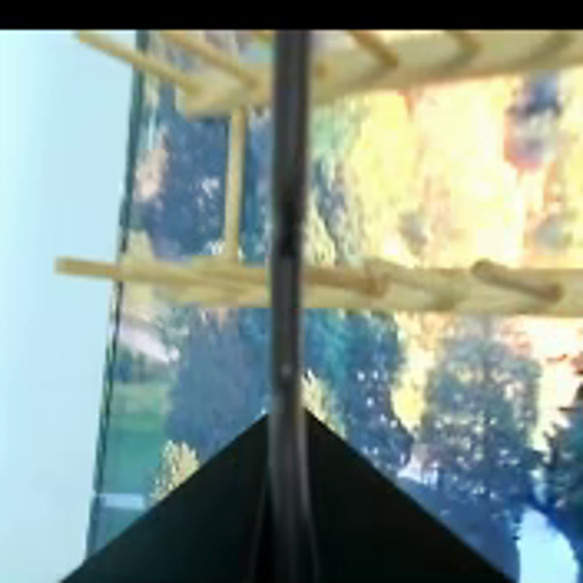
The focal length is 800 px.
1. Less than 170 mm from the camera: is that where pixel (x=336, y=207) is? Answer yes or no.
No
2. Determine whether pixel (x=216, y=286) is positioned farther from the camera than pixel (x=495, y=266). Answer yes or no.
Yes
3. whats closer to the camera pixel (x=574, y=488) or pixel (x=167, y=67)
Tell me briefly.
Pixel (x=574, y=488).
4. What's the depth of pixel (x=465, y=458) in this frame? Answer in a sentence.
Its depth is about 339 mm.
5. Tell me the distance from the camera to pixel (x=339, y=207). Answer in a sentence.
It's about 390 mm away.
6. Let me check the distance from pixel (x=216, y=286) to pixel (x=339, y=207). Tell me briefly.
Around 84 mm, point to point.
